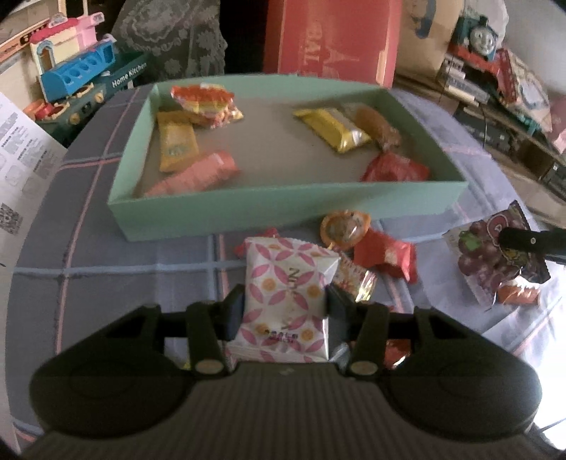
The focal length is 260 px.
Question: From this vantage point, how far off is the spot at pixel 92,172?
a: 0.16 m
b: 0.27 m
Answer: b

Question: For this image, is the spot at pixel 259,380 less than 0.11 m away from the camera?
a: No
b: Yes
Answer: b

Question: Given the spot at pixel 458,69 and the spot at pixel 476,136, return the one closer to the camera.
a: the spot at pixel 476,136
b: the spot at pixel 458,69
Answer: b

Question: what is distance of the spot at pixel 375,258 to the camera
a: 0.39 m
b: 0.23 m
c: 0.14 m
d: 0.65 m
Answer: b

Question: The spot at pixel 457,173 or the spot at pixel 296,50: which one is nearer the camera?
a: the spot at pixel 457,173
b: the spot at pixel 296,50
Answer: a

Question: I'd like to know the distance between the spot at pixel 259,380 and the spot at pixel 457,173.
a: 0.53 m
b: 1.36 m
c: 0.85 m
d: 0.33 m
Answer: d

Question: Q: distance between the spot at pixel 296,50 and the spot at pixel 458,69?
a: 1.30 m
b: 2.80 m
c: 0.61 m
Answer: c

